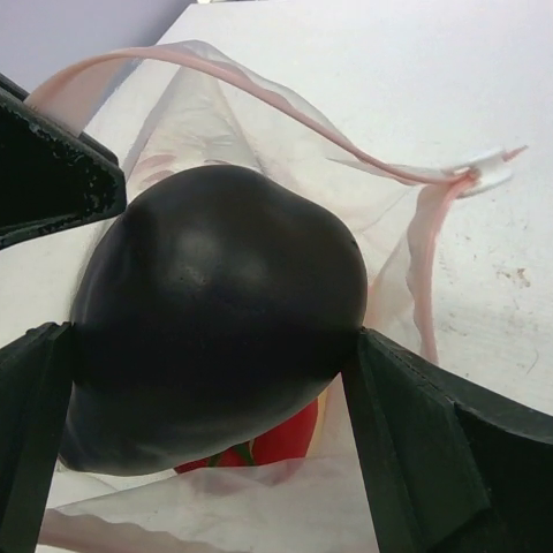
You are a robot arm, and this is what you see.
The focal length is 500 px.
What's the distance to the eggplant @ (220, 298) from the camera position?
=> around 11.4 centimeters
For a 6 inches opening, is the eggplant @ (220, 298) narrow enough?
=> yes
